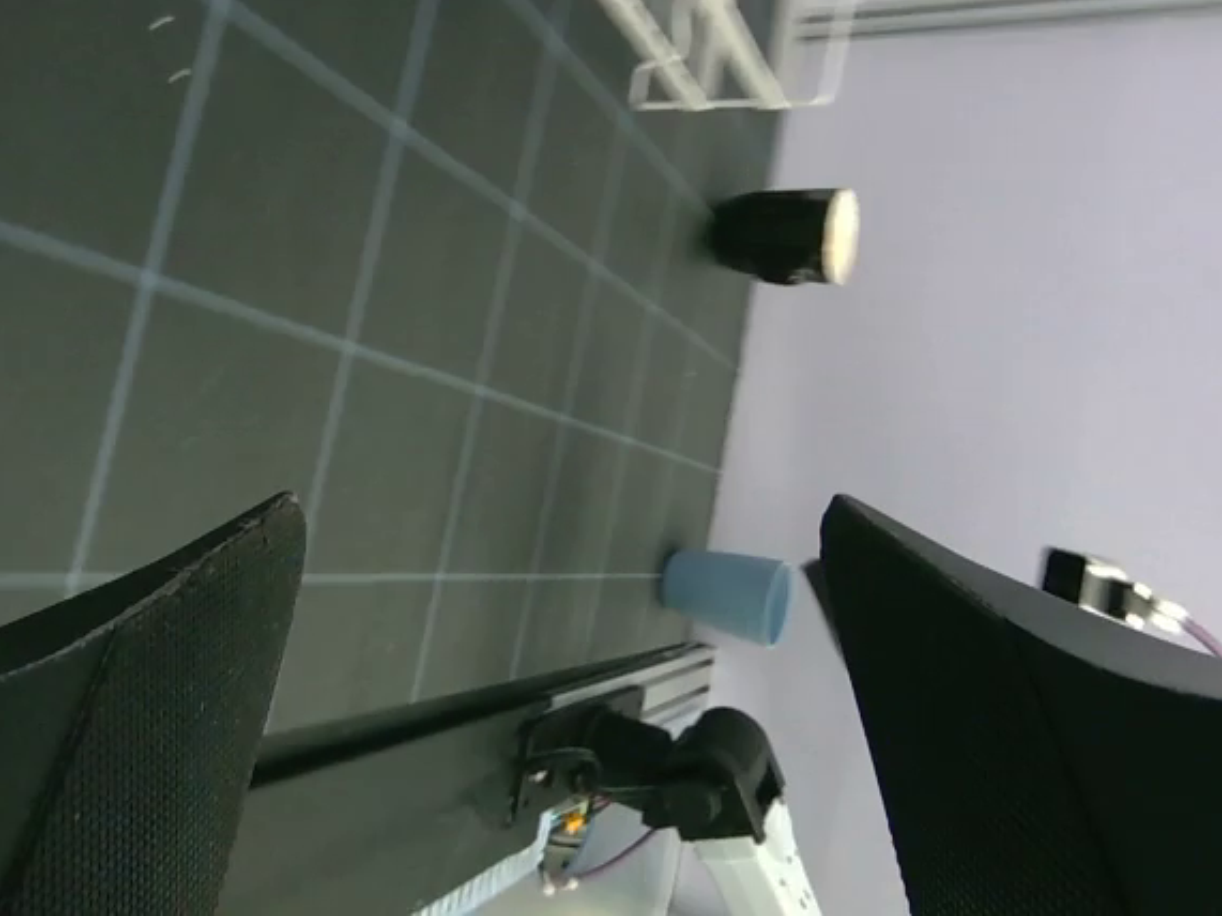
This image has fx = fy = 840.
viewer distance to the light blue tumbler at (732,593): 73.2 centimeters.
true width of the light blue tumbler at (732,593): 6.8 centimeters.
